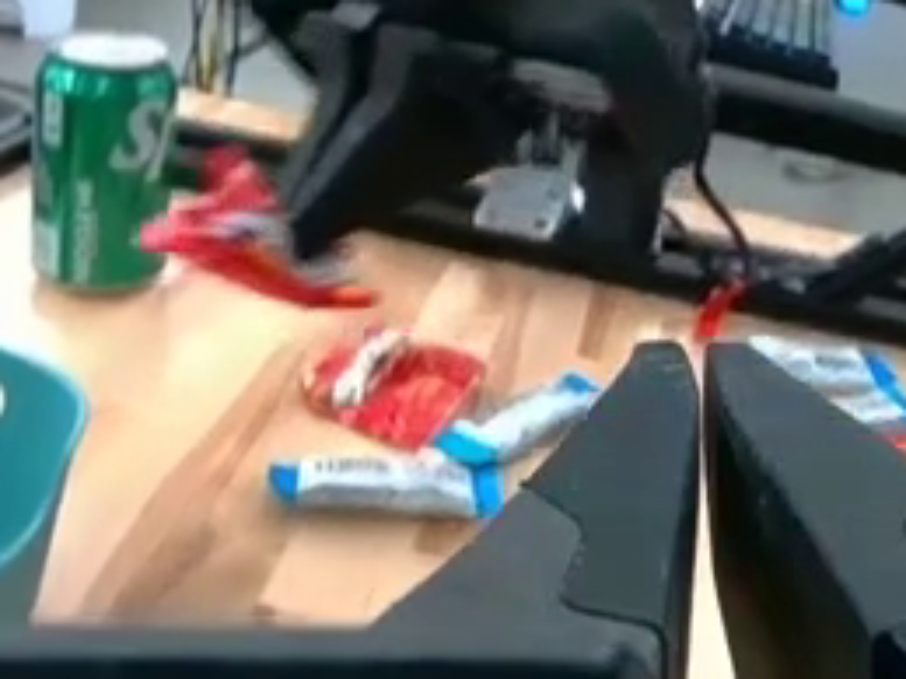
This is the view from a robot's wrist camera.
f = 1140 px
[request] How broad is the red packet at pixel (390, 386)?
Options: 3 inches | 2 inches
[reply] 3 inches
